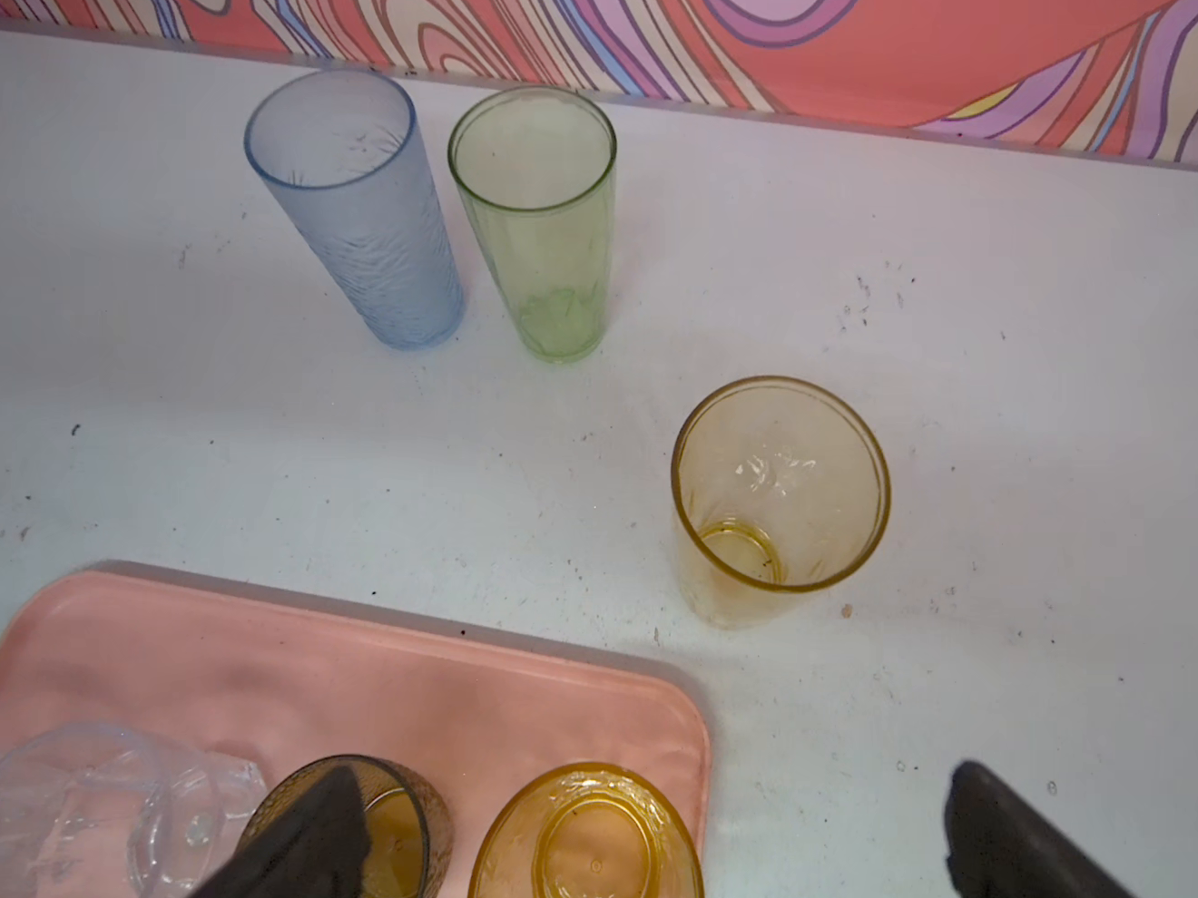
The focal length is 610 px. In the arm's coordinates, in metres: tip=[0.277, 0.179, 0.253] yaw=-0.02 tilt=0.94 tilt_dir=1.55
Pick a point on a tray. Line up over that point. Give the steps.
Tray: pixel (282, 654)
Spot straight below the gripper: (638, 788)
Offset right in the picture ≈ -0.193 m
Offset up in the picture ≈ 0.062 m
Picture right, in the arm's axes = (cos(yaw), sin(yaw)) = (cos(-0.02), sin(-0.02)) = (1.000, -0.020)
Picture up, in the arm's axes = (-sin(yaw), cos(yaw)) = (0.020, 1.000)
Move = offset right · picture right + offset up · picture up = -0.193 · (1.000, -0.020) + 0.062 · (0.020, 1.000) = (-0.192, 0.066) m
New position = tip + move = (0.277, 0.179) + (-0.192, 0.066) = (0.085, 0.245) m
Length of the move = √((-0.192)² + 0.066²) = 0.203 m
Lined up before moving (within 0.02 m)? 0.203 ≥ 0.02, so no
